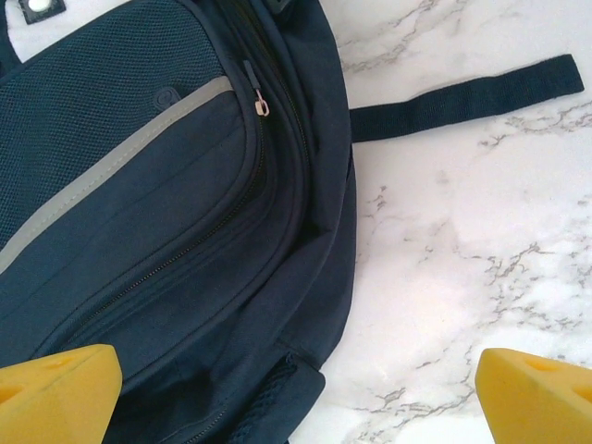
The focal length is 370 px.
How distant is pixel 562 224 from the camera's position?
0.206m

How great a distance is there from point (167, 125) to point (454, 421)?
0.220 m

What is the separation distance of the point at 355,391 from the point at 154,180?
0.167m

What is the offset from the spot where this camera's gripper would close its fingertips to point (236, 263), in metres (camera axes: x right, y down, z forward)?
(-0.028, -0.018, 0.075)

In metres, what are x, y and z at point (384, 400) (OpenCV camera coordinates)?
(0.052, 0.104, 0.215)

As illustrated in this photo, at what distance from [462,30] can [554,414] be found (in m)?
0.242

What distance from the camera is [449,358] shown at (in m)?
0.210

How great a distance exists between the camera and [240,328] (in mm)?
172

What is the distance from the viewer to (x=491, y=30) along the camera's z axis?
23.2 centimetres

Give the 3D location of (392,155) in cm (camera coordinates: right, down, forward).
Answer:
(6.2, -4.5, 23.6)

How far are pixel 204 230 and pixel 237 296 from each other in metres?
0.034

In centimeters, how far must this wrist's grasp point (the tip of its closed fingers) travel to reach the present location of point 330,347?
12.4

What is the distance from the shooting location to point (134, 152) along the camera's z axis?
0.172 meters

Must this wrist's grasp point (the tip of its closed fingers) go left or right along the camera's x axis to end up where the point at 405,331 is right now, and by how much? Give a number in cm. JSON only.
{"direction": "right", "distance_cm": 6.5}

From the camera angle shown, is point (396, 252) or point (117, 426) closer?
point (117, 426)

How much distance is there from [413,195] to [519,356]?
0.510 ft

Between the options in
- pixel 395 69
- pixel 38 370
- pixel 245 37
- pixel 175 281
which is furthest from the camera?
pixel 395 69

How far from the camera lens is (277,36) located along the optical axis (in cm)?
20.4

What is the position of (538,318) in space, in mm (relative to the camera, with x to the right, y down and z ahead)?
(136, 53, 202)

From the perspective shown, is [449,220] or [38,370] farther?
[449,220]

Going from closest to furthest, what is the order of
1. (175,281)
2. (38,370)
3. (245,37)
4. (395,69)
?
(38,370)
(175,281)
(245,37)
(395,69)

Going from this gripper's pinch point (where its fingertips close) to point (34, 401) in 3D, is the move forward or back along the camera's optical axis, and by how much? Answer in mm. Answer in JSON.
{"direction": "back", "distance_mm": 28}

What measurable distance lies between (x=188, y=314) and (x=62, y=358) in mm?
88

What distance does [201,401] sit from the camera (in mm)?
173

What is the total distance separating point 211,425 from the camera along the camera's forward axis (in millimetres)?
168

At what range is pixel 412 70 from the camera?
24.1cm
